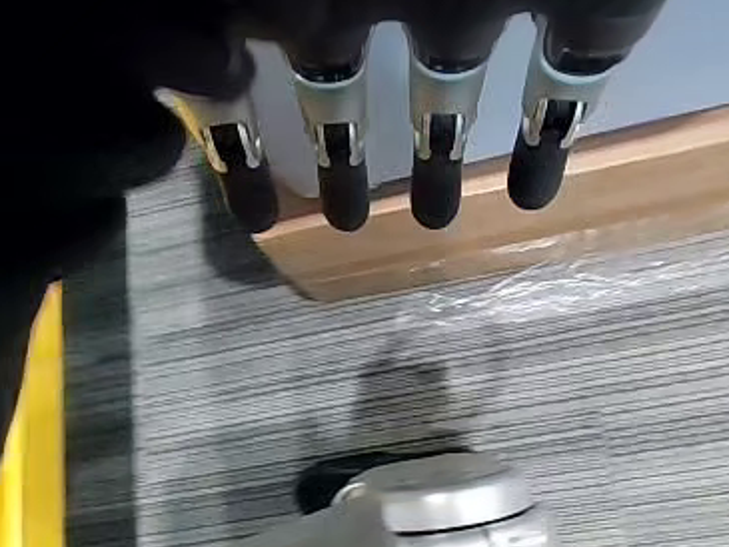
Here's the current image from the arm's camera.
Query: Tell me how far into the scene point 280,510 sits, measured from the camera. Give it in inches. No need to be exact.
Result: 21 in
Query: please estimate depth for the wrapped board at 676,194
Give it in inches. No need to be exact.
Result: 17 in
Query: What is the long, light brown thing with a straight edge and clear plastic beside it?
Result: a wooden board
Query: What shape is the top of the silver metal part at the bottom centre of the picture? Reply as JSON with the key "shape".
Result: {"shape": "round"}
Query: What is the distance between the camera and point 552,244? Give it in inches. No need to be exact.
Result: 20 in
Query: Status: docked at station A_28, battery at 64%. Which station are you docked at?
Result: A_28
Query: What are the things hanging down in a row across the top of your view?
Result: robotic fingers
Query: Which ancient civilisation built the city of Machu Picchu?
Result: Machu Picchu was built by the Inca.
